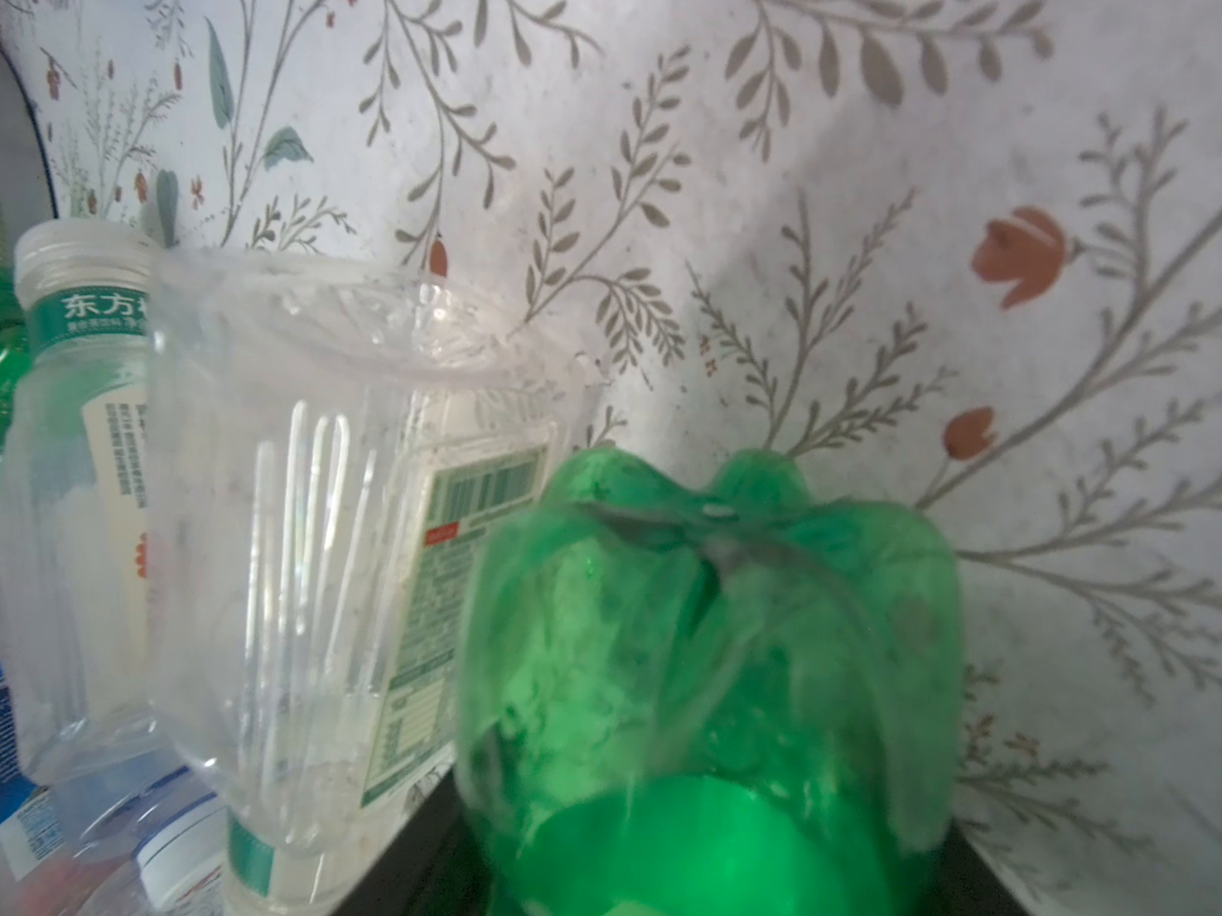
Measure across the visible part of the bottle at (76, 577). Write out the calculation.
Real size ≈ 16.5 cm
Edges: (74, 219), (78, 775)
Apparent size = √((78 - 74)² + (775 - 219)²) = 556 px
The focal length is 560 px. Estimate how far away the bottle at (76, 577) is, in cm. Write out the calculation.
Depth = focal length × real size / apparent size = 560 × 16.5 / 556 = 16.6 cm
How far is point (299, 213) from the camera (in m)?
0.17
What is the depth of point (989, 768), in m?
0.09
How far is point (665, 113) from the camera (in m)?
0.11
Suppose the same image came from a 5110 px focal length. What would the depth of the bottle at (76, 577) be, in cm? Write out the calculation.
Depth = focal length × real size / apparent size = 5110 × 16.5 / 556 = 151.6 cm
